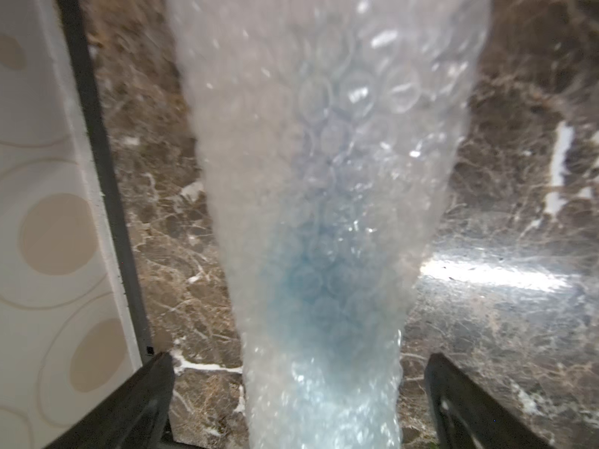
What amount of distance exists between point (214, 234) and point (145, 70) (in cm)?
8.5

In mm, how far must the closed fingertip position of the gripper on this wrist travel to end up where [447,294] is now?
93

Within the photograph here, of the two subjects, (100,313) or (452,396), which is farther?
(100,313)

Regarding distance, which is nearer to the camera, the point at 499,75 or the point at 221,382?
the point at 499,75

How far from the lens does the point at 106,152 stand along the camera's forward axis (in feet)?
0.469

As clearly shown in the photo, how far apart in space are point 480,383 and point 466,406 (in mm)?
113

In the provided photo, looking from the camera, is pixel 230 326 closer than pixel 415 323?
No

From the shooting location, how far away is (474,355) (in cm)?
14.9

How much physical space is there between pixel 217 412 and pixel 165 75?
228 mm

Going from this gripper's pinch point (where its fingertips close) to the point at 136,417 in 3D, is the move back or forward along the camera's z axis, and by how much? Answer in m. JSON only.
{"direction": "back", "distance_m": 0.022}

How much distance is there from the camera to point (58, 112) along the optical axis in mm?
175

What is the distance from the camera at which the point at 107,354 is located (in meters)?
0.228

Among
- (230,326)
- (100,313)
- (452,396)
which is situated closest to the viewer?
(452,396)

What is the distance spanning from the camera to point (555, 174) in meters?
0.111

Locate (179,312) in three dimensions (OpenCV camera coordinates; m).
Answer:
(-0.083, 0.057, 0.174)

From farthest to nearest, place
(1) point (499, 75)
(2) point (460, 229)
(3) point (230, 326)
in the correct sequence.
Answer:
(3) point (230, 326) > (2) point (460, 229) > (1) point (499, 75)

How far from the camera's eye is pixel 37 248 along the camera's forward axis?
0.171m

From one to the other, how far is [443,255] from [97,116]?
0.652 feet

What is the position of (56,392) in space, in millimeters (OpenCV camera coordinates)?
(-184, 119, 190)

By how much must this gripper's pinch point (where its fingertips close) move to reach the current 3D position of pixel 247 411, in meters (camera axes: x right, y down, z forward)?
(-0.041, 0.087, 0.101)

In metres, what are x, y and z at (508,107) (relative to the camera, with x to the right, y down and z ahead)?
(0.088, -0.046, 0.106)

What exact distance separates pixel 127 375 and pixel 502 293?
325 millimetres

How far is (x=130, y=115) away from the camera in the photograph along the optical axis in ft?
0.436

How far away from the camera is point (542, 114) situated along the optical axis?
0.105 m

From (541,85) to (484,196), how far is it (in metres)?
0.045

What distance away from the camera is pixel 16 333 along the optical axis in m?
0.164

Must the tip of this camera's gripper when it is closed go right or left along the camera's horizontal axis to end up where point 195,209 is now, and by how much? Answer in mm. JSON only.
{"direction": "left", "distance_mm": 60}
